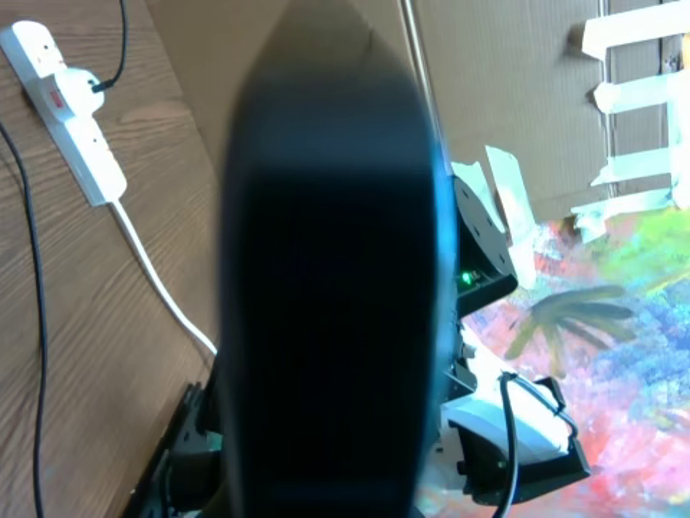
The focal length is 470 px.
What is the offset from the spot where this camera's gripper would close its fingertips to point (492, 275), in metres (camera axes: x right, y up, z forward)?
(0.078, 0.026, 0.139)

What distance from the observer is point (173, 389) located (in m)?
0.630

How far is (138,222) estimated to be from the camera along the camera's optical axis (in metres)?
0.642

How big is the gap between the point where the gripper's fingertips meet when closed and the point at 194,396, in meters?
0.633

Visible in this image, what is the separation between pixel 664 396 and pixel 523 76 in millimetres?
888

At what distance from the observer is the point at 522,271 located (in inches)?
41.13

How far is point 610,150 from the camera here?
0.909 meters

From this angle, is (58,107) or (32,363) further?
(58,107)

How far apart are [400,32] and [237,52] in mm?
297

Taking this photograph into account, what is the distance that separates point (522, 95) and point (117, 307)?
2.518ft

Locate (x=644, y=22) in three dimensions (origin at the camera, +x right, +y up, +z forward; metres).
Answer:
(0.505, 0.399, 0.805)

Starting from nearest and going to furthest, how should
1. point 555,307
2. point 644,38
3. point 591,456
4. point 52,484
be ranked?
point 52,484, point 644,38, point 555,307, point 591,456

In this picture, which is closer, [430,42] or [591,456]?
[430,42]

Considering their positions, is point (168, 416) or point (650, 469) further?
point (650, 469)

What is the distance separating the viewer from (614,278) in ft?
3.427

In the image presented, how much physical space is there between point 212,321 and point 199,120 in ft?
1.327

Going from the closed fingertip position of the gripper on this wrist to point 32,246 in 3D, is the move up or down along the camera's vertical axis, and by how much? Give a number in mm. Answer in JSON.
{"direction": "up", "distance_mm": 46}

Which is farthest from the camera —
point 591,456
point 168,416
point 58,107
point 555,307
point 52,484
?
point 591,456

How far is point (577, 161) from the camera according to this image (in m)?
0.922

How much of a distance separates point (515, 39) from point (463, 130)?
17.3cm

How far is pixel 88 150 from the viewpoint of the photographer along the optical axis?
53.1 centimetres

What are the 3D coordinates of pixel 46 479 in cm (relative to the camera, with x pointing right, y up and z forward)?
(-27.2, -20.1, 40.9)

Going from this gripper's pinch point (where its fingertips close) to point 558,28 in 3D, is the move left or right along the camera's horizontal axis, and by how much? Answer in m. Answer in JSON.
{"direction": "right", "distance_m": 0.373}

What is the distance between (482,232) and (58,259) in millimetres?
448

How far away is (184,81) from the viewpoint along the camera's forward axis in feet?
2.880

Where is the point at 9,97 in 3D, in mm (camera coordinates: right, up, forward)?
(-348, 168, 464)

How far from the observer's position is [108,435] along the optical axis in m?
0.495
